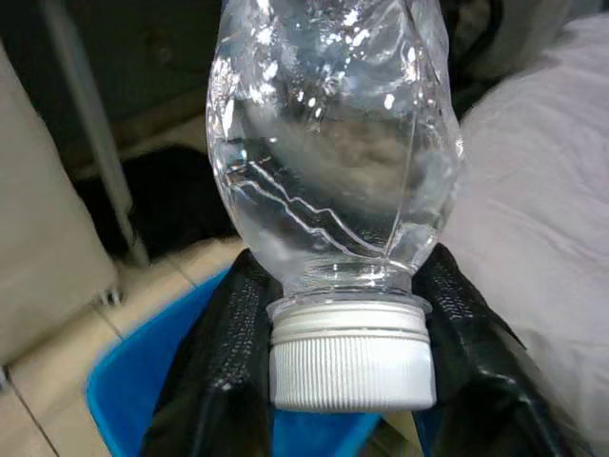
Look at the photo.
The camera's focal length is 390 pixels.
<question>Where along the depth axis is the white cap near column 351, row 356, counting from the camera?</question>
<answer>6.0 centimeters.</answer>
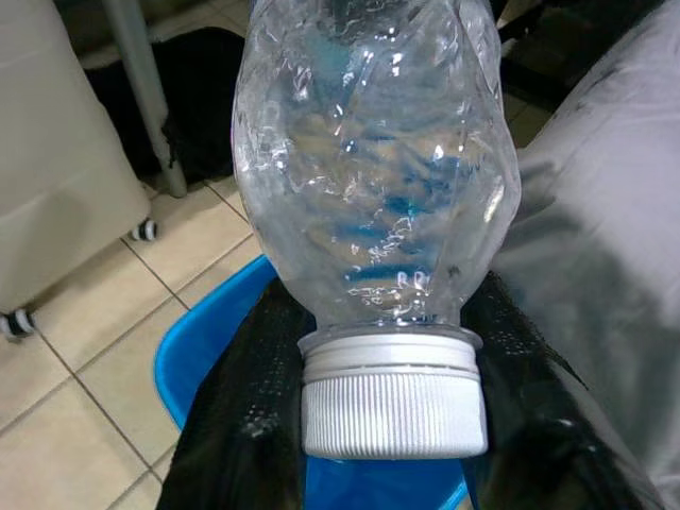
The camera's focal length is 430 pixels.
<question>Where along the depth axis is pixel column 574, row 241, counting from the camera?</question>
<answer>34.7 centimeters.</answer>
